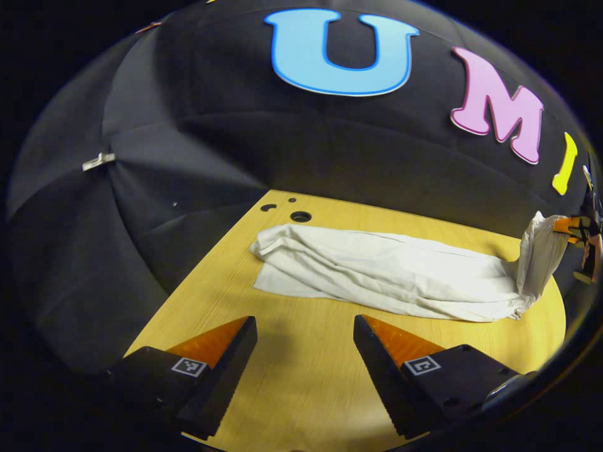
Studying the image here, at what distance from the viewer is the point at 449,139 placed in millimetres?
326

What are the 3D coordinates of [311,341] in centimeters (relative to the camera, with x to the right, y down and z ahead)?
(1.3, 17.7, 22.9)

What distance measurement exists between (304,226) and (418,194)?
0.34 meters

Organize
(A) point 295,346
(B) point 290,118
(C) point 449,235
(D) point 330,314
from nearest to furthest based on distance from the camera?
(A) point 295,346, (D) point 330,314, (B) point 290,118, (C) point 449,235

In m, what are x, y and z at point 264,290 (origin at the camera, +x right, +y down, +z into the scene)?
(-0.061, 0.118, 0.307)

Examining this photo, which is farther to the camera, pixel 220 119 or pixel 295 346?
pixel 220 119

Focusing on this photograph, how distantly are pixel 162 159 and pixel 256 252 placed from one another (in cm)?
43.6

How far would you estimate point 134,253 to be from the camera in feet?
1.59

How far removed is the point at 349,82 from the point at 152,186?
1.977ft

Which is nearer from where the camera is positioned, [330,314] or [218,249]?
[330,314]

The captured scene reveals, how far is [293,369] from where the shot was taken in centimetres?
19.0

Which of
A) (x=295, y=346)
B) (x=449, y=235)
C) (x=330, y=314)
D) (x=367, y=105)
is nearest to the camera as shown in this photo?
(x=295, y=346)

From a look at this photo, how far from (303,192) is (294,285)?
0.37m

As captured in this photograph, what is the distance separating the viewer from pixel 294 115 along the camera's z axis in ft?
1.28

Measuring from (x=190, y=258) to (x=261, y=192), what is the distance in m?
0.35

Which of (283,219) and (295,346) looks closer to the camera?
(295,346)

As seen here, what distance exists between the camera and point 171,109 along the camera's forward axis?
38.5 centimetres

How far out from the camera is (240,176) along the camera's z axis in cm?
58.5

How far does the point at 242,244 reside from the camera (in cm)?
40.9

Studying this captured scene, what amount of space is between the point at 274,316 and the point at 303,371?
10.2 centimetres

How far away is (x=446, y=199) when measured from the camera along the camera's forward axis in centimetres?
46.1

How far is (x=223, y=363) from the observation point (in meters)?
0.07

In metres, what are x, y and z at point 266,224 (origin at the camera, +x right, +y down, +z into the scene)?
(-0.086, -0.004, 0.480)
